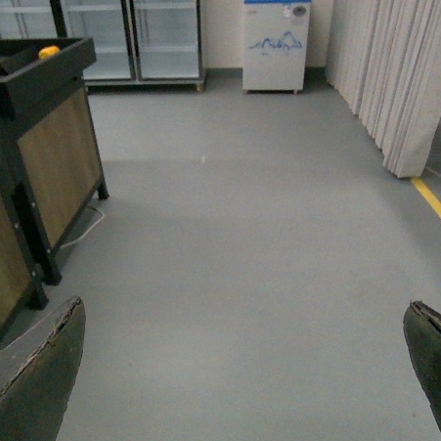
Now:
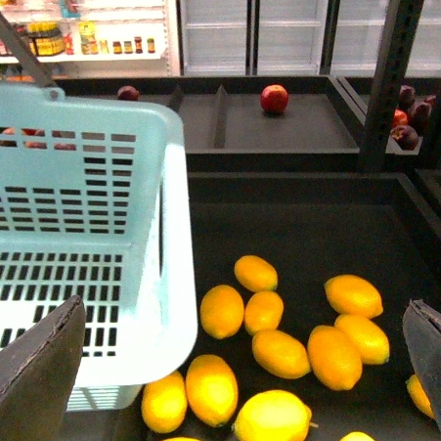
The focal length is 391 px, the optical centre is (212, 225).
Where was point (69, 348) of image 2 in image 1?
on the gripper
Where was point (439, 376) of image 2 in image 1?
on the gripper
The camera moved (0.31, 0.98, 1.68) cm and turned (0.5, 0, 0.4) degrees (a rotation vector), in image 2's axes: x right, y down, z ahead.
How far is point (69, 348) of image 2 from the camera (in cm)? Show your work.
In image 1: it moves with the camera, so can't triangulate
Depth ~ 8.9 cm
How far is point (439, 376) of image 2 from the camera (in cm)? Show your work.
In image 1: it moves with the camera, so can't triangulate
Depth ~ 8.7 cm
